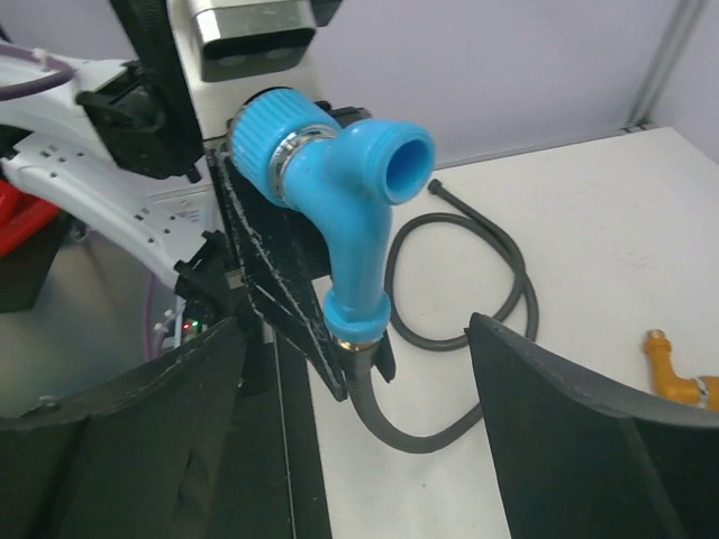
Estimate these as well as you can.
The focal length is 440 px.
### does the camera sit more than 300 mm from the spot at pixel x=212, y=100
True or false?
false

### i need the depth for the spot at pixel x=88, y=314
around 611 mm

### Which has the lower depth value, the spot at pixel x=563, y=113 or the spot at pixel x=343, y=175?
the spot at pixel x=343, y=175

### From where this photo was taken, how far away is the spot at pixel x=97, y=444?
around 68 mm

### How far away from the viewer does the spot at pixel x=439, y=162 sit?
around 839 mm

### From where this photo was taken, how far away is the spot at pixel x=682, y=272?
around 580 mm

